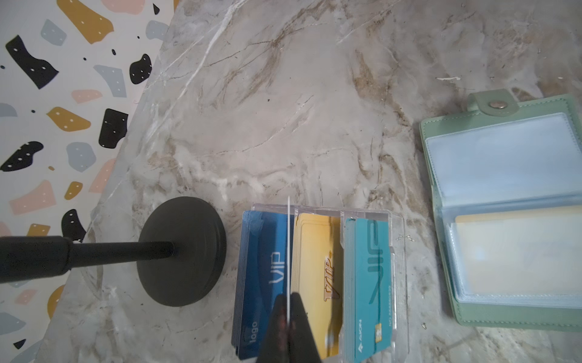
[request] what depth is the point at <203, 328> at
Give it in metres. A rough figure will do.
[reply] around 0.22 metres
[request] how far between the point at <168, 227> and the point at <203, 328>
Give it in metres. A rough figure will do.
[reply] around 0.11 metres
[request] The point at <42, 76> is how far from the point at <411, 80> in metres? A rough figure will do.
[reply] around 0.41 metres
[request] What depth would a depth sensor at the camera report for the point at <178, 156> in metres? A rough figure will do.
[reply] around 0.27 metres
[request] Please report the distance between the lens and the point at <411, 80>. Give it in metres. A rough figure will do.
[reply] around 0.20 metres
